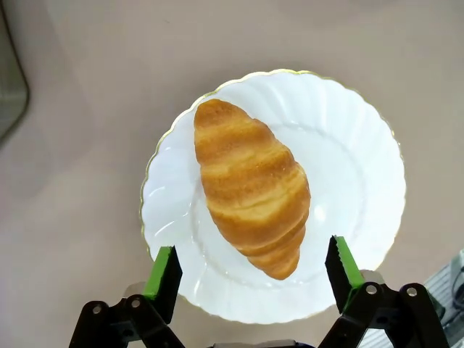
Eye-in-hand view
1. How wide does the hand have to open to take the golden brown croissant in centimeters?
around 6.5 centimetres
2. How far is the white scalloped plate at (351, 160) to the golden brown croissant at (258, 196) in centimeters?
around 9.4 centimetres
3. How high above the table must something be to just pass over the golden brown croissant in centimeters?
around 5.3 centimetres
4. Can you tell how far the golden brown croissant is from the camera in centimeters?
around 15.5 centimetres
